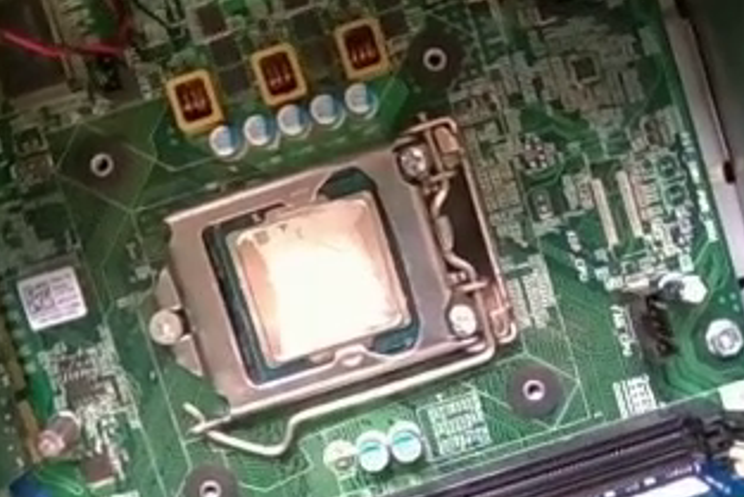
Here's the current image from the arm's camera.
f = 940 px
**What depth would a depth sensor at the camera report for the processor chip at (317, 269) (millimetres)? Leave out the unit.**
200

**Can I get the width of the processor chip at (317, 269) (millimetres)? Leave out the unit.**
32

